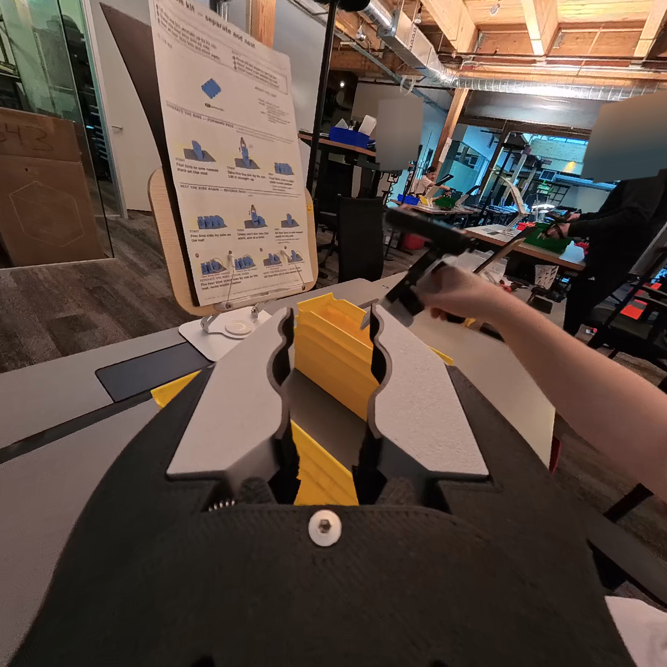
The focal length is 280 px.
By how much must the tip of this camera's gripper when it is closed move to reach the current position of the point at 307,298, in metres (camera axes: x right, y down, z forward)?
(-0.085, -0.101, 0.760)

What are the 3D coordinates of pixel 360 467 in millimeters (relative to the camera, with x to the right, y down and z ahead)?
(42, 208, 435)

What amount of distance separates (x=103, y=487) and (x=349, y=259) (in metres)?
1.314

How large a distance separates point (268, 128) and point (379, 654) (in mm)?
665

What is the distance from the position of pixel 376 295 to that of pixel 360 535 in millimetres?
1042

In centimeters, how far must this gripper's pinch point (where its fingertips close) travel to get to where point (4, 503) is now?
44.7

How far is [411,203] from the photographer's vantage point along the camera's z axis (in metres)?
4.286

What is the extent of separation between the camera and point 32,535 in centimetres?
29.5

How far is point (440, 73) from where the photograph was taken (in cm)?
489.8

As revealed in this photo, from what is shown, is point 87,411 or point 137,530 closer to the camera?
point 137,530

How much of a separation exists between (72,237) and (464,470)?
2.983m

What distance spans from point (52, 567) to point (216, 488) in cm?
38.9

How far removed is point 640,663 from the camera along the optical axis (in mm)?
335

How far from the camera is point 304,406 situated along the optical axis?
52.4cm

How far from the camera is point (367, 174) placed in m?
4.228

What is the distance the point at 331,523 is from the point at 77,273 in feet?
9.327

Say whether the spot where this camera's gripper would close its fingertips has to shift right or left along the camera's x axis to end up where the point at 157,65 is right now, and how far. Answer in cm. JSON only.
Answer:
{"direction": "left", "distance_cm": 23.3}

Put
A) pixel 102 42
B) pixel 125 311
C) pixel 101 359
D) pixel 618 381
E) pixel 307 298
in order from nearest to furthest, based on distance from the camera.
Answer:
pixel 618 381 → pixel 101 359 → pixel 307 298 → pixel 125 311 → pixel 102 42

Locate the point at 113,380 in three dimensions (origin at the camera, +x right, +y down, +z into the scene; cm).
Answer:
(-37.8, 8.0, 48.2)

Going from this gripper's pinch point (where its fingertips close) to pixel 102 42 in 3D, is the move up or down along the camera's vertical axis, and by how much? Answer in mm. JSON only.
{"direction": "up", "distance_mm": 2793}

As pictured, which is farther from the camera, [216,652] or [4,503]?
[4,503]

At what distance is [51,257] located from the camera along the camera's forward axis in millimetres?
2095

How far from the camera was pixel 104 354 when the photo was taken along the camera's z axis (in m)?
0.527

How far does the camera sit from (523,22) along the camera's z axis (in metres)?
4.413

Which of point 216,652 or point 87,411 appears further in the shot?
point 87,411

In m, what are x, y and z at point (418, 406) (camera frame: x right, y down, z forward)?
(0.024, 0.021, 0.079)

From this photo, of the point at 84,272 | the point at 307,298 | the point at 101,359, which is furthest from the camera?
the point at 84,272
